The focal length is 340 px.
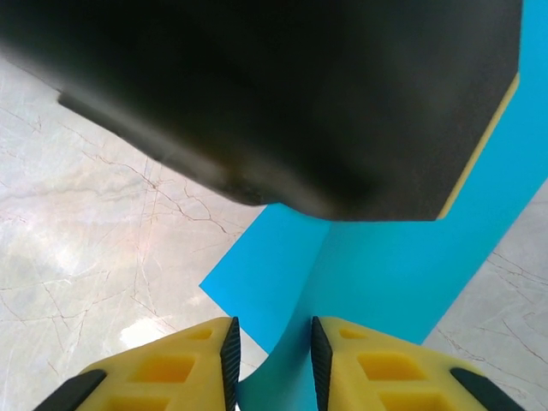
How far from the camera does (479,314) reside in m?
0.145

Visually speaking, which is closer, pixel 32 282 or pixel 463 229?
pixel 463 229

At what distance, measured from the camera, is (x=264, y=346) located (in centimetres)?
15.8

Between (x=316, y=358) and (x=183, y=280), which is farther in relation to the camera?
(x=183, y=280)

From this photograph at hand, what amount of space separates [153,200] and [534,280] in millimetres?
190

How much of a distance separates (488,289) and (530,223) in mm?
37

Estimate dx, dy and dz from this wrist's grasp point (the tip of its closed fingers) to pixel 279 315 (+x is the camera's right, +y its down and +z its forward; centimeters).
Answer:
(0.3, 1.7, 6.8)

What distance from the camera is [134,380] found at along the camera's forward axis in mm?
61

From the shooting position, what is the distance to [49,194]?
205 millimetres

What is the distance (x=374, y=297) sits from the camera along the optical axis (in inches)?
5.87

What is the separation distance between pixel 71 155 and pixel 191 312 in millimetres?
128

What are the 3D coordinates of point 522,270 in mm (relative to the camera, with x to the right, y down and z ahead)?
(111, 28, 147)

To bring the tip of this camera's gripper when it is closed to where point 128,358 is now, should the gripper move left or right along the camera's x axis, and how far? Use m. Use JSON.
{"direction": "left", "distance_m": 0.030}

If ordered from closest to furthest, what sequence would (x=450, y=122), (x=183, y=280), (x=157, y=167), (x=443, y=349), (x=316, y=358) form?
1. (x=450, y=122)
2. (x=316, y=358)
3. (x=443, y=349)
4. (x=183, y=280)
5. (x=157, y=167)

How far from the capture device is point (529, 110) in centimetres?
16.5

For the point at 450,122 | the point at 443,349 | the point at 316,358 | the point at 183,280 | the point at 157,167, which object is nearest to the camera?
the point at 450,122

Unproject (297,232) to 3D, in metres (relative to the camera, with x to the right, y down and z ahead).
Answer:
(0.014, 0.013, 0.170)

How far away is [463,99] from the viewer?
0.200ft

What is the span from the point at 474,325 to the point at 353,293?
0.176ft

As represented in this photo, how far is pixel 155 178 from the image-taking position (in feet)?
0.637

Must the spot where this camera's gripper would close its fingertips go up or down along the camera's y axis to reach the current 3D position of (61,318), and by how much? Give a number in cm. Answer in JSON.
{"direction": "down", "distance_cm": 2.5}

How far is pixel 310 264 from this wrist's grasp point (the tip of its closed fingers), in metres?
0.074

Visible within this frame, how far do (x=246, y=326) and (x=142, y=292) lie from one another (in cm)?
5.9

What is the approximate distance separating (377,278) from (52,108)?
23.0 centimetres

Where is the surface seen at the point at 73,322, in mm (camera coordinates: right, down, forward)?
(-106, 62, 179)

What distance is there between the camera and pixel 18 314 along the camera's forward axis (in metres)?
0.186

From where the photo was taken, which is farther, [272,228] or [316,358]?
[272,228]
